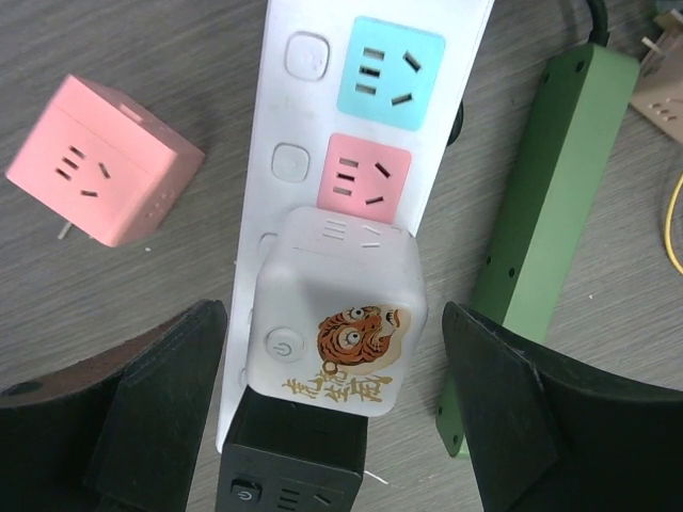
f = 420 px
After mirroring the image left-to-right, on which side of the gripper, right or left, would the matte green rectangular bar at (x=587, y=85) sit?
Left
To switch this shot from landscape to portrait, suppose you rotate it a quarter turn to the right, clockwise. Would the black boxy adapter at (x=292, y=458) then sit above or below the matte green rectangular bar at (x=587, y=85)?
Above
